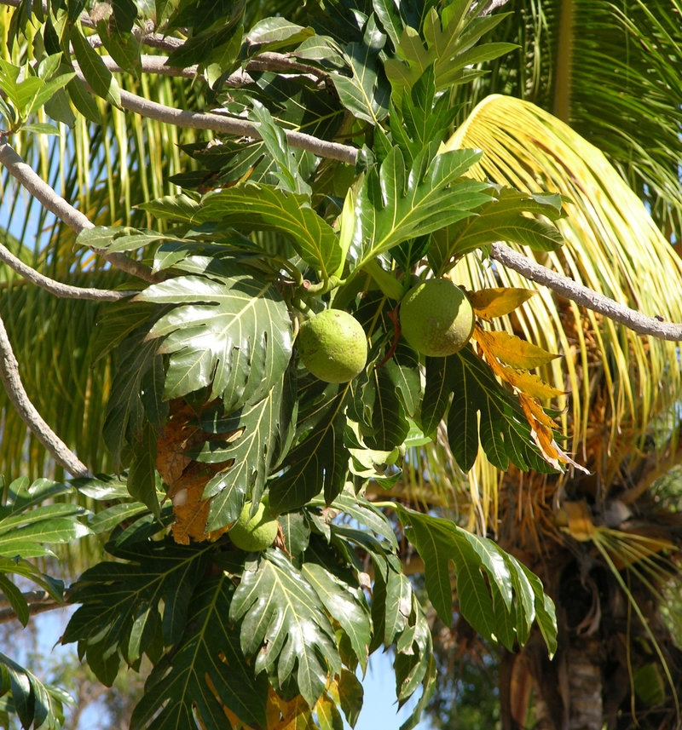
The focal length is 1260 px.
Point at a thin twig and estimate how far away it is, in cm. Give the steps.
Pixel: (227, 126)
Opposite edges: (78, 77), (355, 157)
Span in pixels = √((355 - 78)² + (157 - 77)²) = 288 px
Real span ≈ 50.8 cm
Distance = focal length · real span / span in pixels = 1260 · 50.8 / 288 = 222.2 cm
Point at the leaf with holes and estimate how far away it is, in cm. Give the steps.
Pixel: (286, 626)
Opposite edges: (253, 561), (318, 698)
Span in pixels = √((318 - 253)² + (698 - 561)²) = 152 px
Real span ≈ 27.1 cm
Distance = focal length · real span / span in pixels = 1260 · 27.1 / 152 = 224.6 cm
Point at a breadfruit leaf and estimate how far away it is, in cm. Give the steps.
Pixel: (475, 592)
Opposite edges: (396, 510), (555, 645)
Span in pixels = √((555 - 396)² + (645 - 510)²) = 209 px
Real span ≈ 40.7 cm
Distance = focal length · real span / span in pixels = 1260 · 40.7 / 209 = 245.4 cm
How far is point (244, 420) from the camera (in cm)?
185.9
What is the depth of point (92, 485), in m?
2.433
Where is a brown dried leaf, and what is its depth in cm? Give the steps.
Pixel: (187, 474)
Opposite edges: (176, 401), (197, 541)
Span in pixels = √((197 - 176)² + (541 - 401)²) = 142 px
Real span ≈ 22.4 cm
Distance = focal length · real span / span in pixels = 1260 · 22.4 / 142 = 198.8 cm
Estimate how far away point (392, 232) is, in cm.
185.6
